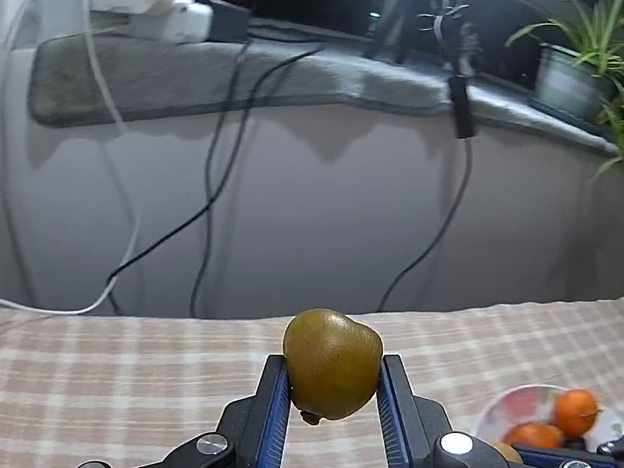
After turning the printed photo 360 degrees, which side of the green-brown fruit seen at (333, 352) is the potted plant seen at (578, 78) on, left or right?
Right.
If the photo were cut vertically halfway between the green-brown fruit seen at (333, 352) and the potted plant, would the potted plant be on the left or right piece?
Right.
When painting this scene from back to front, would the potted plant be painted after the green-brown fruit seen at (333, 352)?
No.
